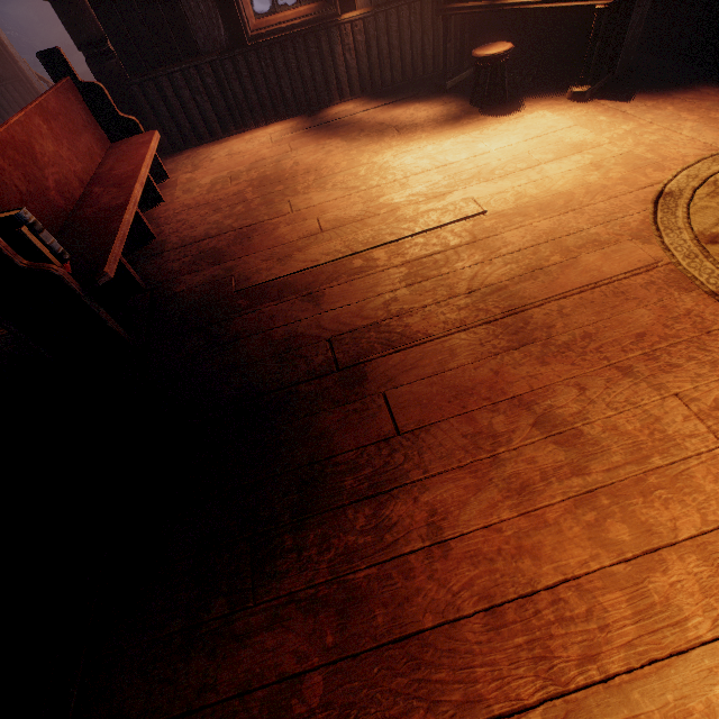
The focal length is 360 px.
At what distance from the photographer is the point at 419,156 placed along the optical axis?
3551 millimetres

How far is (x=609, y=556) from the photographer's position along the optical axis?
1.27 m

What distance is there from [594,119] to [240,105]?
4211mm

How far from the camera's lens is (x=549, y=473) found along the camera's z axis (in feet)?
4.86

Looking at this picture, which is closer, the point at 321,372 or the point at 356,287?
the point at 321,372

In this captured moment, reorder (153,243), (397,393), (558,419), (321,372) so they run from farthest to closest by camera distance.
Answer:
1. (153,243)
2. (321,372)
3. (397,393)
4. (558,419)

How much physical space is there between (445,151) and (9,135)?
3.45 metres

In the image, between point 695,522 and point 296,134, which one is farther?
point 296,134

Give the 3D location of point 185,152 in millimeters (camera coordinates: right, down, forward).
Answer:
(-2382, -2845, 4934)

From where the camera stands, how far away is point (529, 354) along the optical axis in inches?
73.4

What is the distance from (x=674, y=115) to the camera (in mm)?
3162

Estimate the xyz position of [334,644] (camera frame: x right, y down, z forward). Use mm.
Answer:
(-88, 994, 1255)

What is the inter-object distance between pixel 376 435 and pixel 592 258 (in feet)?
5.66

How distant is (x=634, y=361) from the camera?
1.73 metres

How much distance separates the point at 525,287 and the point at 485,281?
0.76 ft

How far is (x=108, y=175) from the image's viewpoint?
10.7 ft

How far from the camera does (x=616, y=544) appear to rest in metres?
1.29

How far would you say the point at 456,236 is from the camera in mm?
2617

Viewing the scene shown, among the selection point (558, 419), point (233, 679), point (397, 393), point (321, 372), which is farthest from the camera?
point (321, 372)

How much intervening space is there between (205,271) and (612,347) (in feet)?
9.34

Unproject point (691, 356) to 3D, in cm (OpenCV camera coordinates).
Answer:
(157, -1, 170)

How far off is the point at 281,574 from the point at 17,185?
9.78 feet

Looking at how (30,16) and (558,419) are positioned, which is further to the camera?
(30,16)
